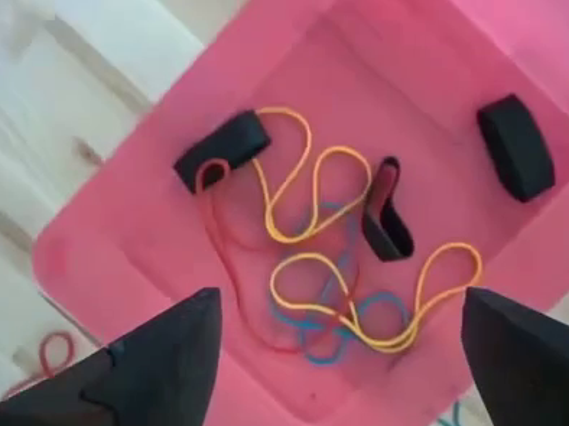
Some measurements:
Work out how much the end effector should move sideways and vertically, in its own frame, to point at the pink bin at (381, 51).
Right 3.1 cm and up 5.9 cm
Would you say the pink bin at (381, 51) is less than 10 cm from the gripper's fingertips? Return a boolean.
False
